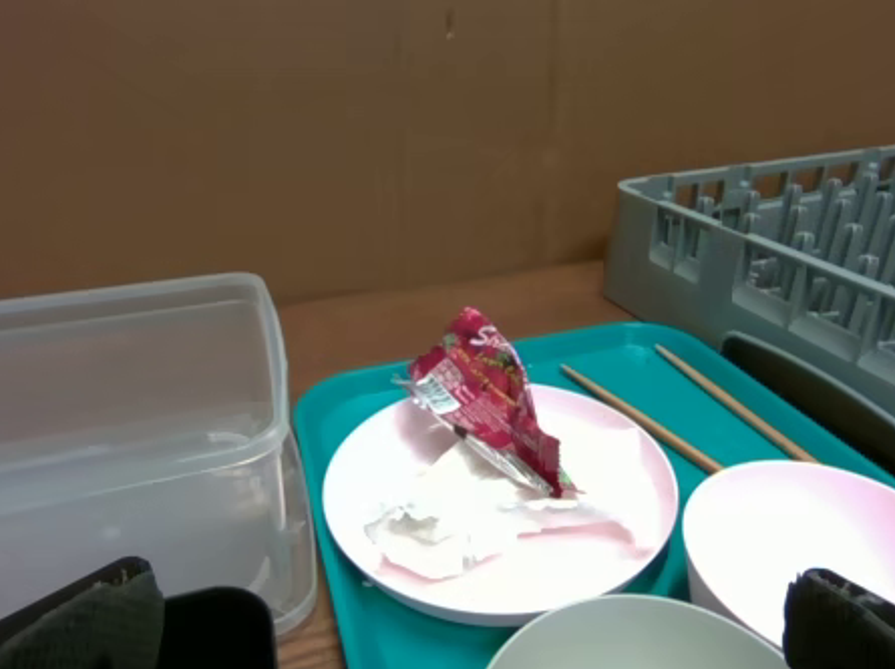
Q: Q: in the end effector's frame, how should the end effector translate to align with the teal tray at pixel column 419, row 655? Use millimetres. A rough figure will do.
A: left 25 and down 165
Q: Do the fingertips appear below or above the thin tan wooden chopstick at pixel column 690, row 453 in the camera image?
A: below
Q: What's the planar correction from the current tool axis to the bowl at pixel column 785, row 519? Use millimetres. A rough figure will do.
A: right 147 and down 131
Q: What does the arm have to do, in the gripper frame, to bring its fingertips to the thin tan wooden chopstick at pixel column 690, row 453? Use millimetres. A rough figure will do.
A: right 127, down 148 and forward 257
